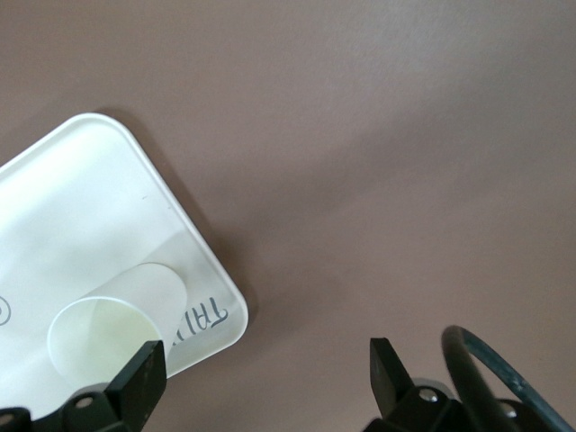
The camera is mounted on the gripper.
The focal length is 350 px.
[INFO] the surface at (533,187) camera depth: 27.4 cm
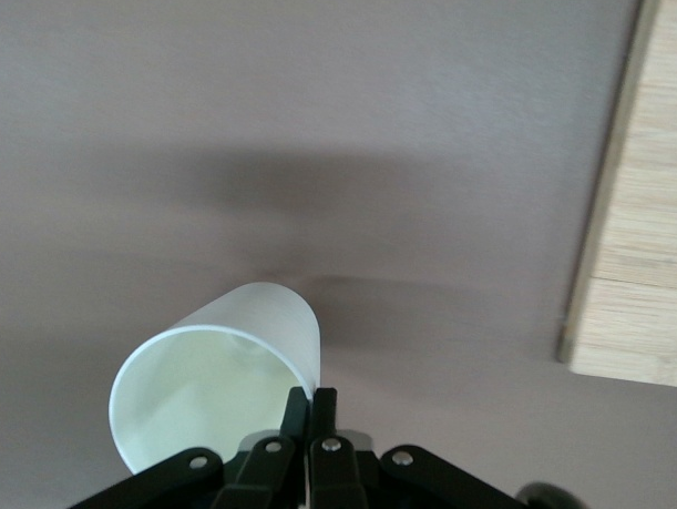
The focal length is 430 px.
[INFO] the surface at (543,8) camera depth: 20.3 cm
